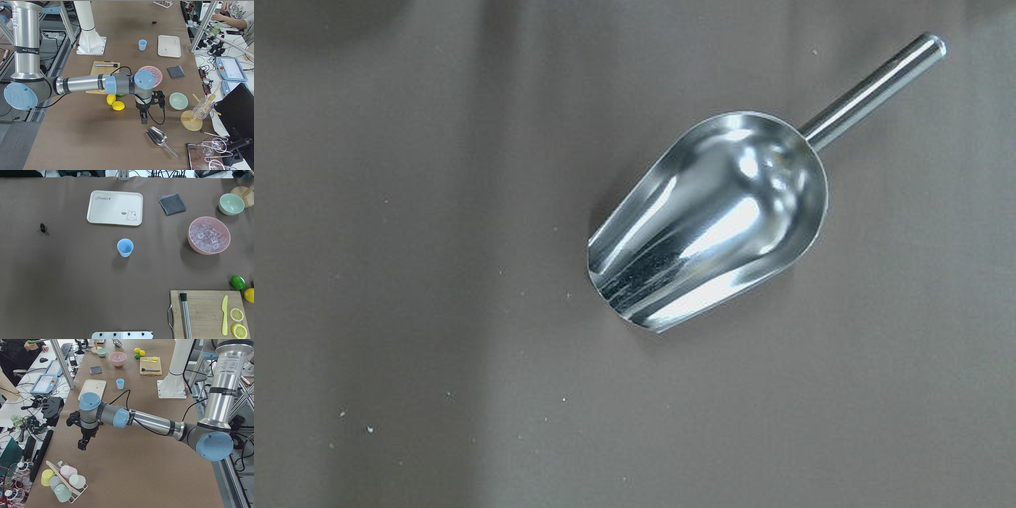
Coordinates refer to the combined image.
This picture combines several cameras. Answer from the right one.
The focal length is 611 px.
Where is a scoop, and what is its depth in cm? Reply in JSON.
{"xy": [712, 225], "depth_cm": 36.7}
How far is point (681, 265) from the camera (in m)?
0.369
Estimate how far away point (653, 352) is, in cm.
38.1
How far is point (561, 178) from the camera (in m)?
0.383
